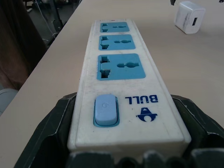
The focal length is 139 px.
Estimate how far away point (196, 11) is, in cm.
19.9
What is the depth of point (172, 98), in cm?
8.2
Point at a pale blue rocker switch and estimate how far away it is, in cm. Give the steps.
Location: (105, 109)
Endpoints: (94, 110), (116, 109)
Size in the image = sqrt((116 - 94)**2 + (110 - 109)**2) = 22 px
Physical size ~ 1.1 cm
Distance = focal length * physical size / size in the image = 139 * 1.1 / 22 = 7.0 cm
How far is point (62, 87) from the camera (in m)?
0.14
